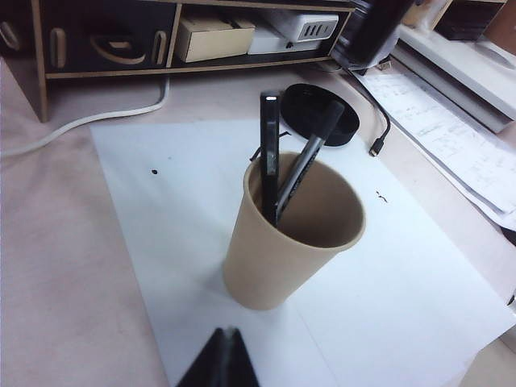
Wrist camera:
Should the TCP slide left or right to align with the cup at [269, 261]?
A: left
B: right
Answer:
B: right
How far away does the cup at [269, 261] sit from the point where this was shot?
A: 20.4 cm
B: 11.4 cm
C: 66.2 cm
D: 36.8 cm
Answer:
A: 20.4 cm
